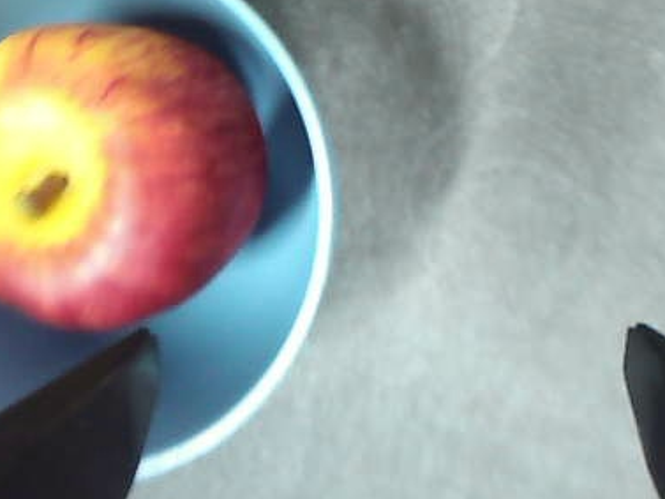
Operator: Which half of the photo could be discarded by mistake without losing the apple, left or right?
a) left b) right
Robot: b) right
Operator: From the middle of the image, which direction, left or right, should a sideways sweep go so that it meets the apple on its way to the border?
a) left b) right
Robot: a) left
